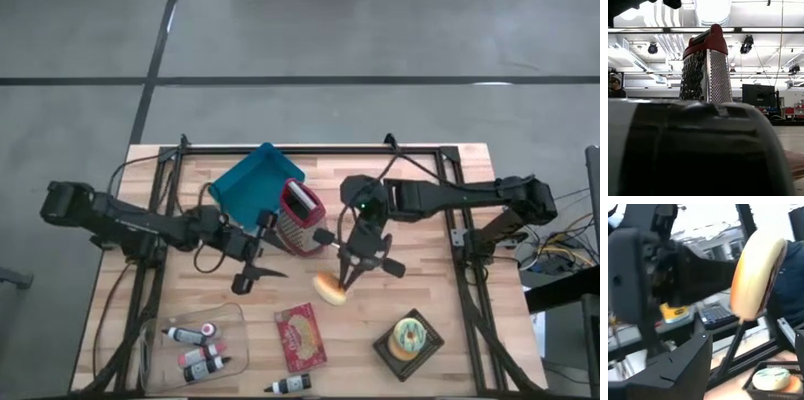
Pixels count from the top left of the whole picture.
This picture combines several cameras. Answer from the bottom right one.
Operator: Give the depth of the spot at pixel (x=632, y=213) relative to the camera. [centimetres] Round it. Spell it out.
Robot: Twenty-one centimetres
Operator: Give the depth of the spot at pixel (x=689, y=394) relative to the camera. [centimetres] Round it. Spell it out.
Robot: Seven centimetres
Operator: Depth reading at the spot at pixel (x=746, y=350)? [centimetres] Round it. Spell it out.
Robot: Seventy-three centimetres
Operator: Between the donut at (x=756, y=274) and the spot at pixel (x=671, y=299), which is nearer the lens?
Robot: The donut at (x=756, y=274)
Operator: what is distance of the spot at pixel (x=671, y=283) to the camera
[centimetres] Round it. Spell it out.
Robot: Nineteen centimetres
Operator: Distance from the donut at (x=756, y=274) to the spot at pixel (x=632, y=213)? [centimetres] Round it. Spell it out.
Robot: Fourteen centimetres
Operator: Give the 3D distance separating the spot at pixel (x=649, y=307) and the spot at pixel (x=689, y=394). [centimetres] Round it. Spell it out.
Robot: Eight centimetres
